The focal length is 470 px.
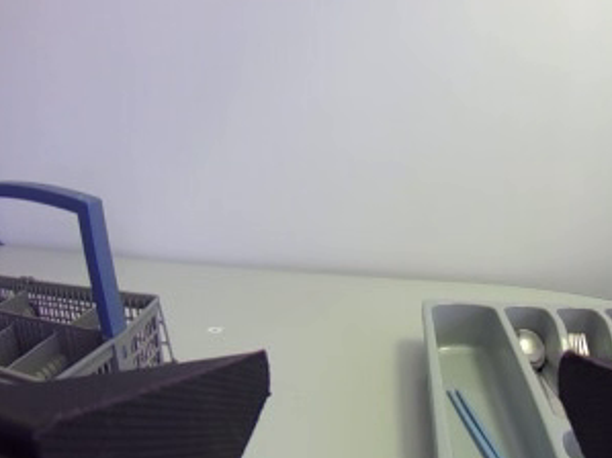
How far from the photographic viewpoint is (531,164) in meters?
0.716

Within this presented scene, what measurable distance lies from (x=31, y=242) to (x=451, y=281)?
94.0 centimetres

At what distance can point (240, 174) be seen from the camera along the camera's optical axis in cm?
83.2

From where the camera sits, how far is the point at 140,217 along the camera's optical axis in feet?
2.934

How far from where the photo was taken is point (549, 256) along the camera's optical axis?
2.420ft

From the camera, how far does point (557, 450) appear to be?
25.9 cm

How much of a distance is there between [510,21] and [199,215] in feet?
2.143

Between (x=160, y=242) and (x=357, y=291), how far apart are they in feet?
1.355

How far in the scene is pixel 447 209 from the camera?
76.3cm

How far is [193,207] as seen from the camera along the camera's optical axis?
2.836 ft

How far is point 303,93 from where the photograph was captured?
77.8 centimetres

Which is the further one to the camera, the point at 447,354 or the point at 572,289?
the point at 572,289

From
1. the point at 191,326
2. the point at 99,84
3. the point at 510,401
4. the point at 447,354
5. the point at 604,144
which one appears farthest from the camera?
the point at 99,84

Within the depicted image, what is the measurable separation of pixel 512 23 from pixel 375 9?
23.4cm

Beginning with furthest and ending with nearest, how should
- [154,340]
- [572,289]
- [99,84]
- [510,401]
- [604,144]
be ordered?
[99,84] > [572,289] > [604,144] > [510,401] > [154,340]

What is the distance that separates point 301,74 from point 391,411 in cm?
57.7

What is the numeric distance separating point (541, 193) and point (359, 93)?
1.172 ft

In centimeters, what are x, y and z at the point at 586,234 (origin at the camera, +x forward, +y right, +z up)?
(71.4, 49.0, -0.7)

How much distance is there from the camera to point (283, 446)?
1.171 ft

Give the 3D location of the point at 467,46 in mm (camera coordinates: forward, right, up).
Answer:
(701, 256, 311)

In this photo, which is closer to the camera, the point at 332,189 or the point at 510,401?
the point at 510,401

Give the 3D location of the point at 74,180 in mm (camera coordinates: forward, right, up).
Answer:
(915, -506, 103)

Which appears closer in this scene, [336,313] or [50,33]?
[336,313]
